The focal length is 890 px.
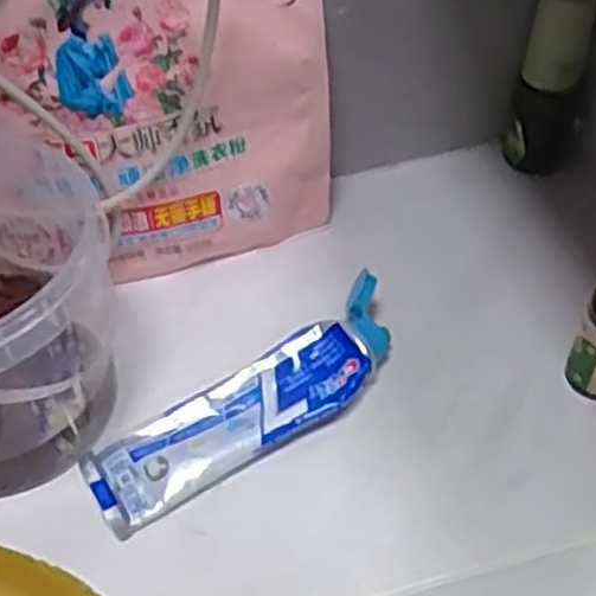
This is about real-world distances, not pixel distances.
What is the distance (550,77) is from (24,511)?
425mm

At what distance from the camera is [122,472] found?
484 millimetres

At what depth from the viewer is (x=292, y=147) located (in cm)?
56.7

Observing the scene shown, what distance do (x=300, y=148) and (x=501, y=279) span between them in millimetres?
165

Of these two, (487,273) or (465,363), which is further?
(487,273)

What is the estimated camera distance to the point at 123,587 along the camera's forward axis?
44.6 cm

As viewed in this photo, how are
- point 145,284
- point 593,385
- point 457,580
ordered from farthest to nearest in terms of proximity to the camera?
point 145,284 → point 593,385 → point 457,580

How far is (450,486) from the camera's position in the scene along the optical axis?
0.49 m

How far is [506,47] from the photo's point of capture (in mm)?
609

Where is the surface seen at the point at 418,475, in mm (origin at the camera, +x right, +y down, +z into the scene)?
(66, 98, 493)

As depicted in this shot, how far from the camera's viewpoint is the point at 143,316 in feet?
1.89

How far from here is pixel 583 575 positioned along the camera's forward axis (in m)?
0.46

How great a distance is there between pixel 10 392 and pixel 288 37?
265mm

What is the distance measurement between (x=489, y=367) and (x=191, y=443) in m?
0.19

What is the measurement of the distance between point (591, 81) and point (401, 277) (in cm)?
19.1

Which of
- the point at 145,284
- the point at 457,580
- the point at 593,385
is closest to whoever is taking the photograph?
the point at 457,580

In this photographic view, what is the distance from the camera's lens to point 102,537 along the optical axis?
18.30 inches

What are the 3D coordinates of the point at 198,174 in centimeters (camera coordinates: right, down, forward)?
(-6.1, -7.5, 54.4)

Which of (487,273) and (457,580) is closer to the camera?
(457,580)

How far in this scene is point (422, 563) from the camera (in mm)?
457

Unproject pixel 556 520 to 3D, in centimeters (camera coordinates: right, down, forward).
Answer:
(13.6, 11.7, 47.5)

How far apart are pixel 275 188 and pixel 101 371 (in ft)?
0.56

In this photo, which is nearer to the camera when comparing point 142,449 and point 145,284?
point 142,449
